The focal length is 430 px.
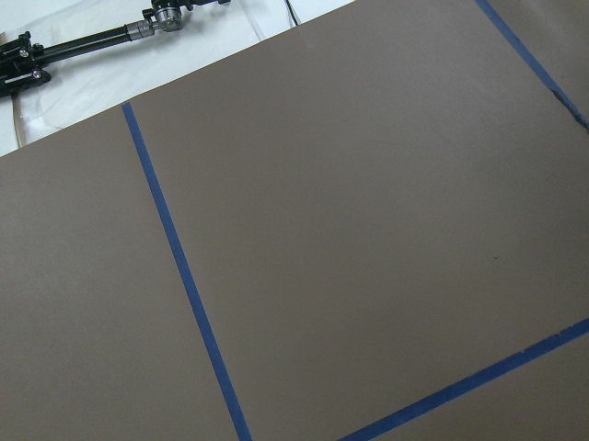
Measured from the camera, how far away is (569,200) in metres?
0.386

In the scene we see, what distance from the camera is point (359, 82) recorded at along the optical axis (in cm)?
45.2

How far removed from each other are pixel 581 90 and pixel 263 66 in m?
0.324

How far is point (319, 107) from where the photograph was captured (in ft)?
1.468

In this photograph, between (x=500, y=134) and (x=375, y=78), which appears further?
(x=375, y=78)

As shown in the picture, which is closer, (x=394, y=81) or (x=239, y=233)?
(x=239, y=233)

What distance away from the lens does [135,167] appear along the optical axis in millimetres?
448

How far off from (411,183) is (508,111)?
0.123 meters

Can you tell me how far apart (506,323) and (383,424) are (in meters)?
0.133

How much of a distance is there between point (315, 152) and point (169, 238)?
16.7cm

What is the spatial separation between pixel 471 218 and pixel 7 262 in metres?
0.453

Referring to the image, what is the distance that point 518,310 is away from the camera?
360 millimetres

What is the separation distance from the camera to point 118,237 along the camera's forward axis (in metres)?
0.424

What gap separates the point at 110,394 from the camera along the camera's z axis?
375mm

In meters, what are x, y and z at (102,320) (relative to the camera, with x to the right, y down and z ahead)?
(-0.179, 0.091, 0.398)

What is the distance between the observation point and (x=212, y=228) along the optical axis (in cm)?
41.6

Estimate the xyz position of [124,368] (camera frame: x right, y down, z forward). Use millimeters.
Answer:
(-152, 130, 381)

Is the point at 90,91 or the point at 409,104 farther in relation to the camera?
the point at 90,91

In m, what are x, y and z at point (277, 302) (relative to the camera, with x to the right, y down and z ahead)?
(-0.016, 0.072, 0.386)

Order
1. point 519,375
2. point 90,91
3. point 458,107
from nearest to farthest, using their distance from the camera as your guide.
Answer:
1. point 519,375
2. point 458,107
3. point 90,91

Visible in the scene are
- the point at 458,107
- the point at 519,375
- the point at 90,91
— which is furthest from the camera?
the point at 90,91

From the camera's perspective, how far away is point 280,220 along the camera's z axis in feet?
1.348

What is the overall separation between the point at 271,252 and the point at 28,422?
0.261 m
